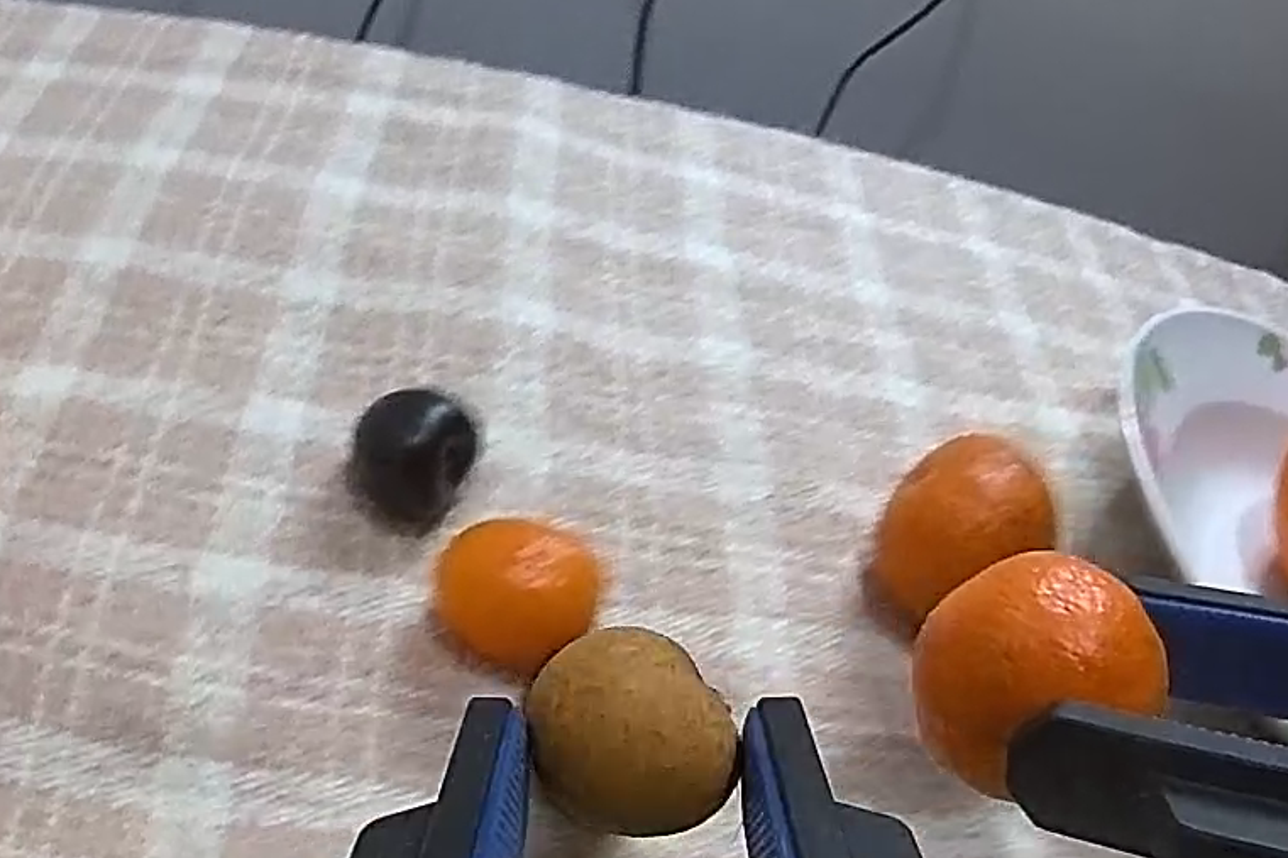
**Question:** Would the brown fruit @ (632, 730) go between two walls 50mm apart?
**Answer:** Yes

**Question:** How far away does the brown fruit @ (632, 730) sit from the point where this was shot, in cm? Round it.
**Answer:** 11

